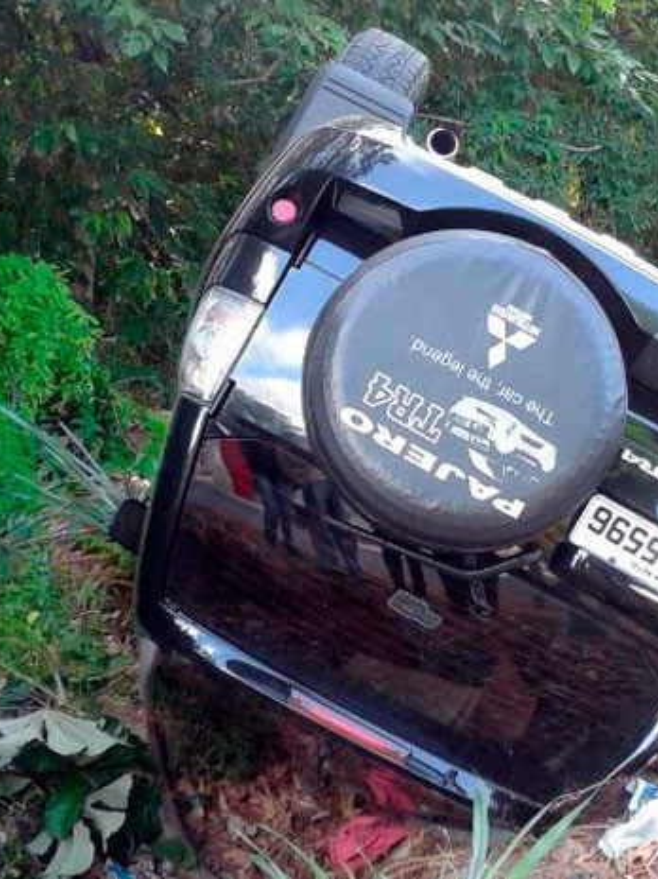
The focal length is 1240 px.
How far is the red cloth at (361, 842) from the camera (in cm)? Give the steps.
Endpoints: (327, 861), (403, 823)
Actual size ≈ 20.6 cm
Size in pixels = √((403 − 327)² + (861 − 823)²) = 85 px
Depth = focal length × actual size / size in pixels = 1240 × 20.6 / 85 = 300.5 cm
